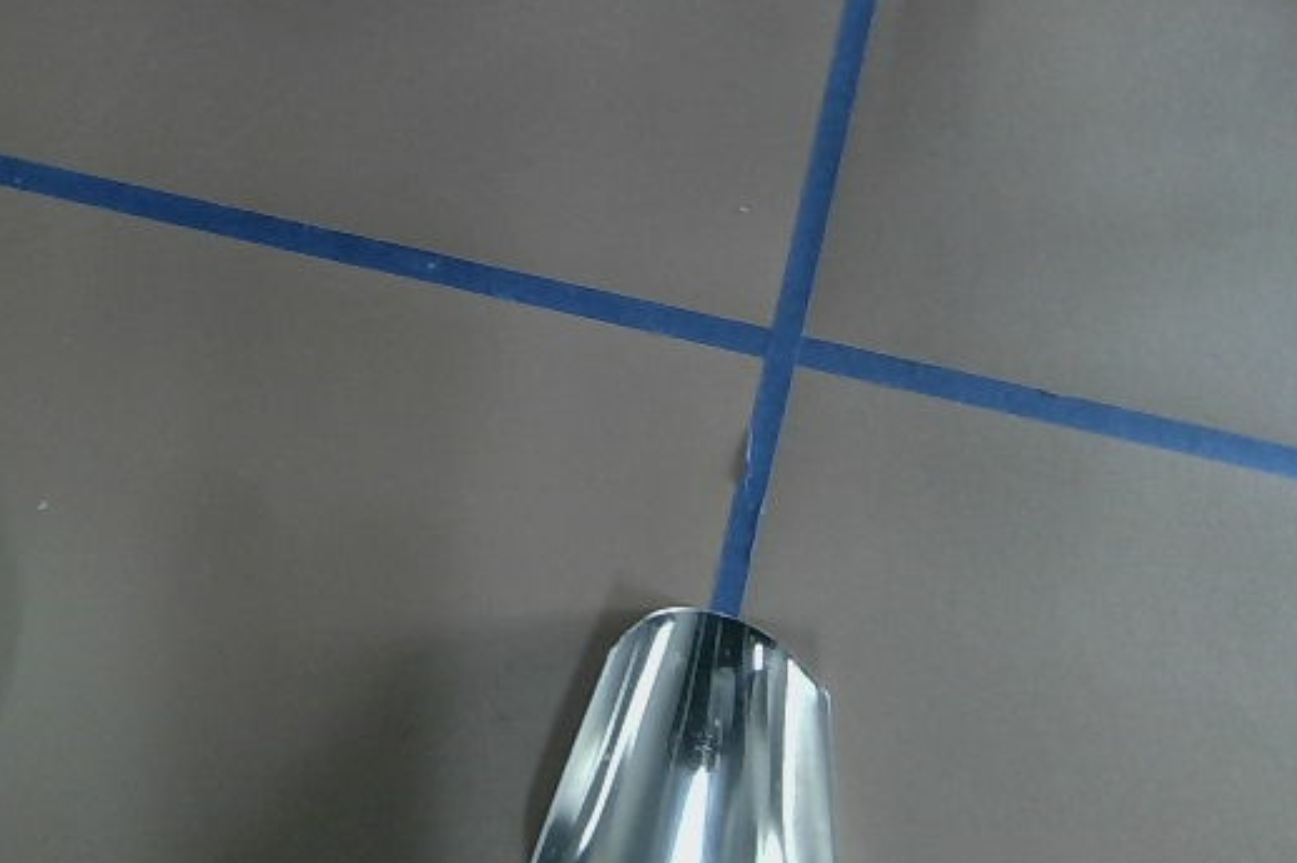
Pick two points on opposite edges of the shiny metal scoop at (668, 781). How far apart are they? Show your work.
True span ≈ 8.5 cm
Edge pixels: (560, 781), (829, 781)
Span in the image = 829 − 560 = 269 px
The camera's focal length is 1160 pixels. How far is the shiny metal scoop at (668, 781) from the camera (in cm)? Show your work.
Depth = focal length × true span / span in the image = 1160 × 8.5 / 269 = 36.7 cm
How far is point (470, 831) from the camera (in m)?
0.381
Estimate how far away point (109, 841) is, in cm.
38.1
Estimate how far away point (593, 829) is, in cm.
35.7
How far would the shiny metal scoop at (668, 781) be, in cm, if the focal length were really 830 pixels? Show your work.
Depth = focal length × true span / span in the image = 830 × 8.5 / 269 = 26.2 cm
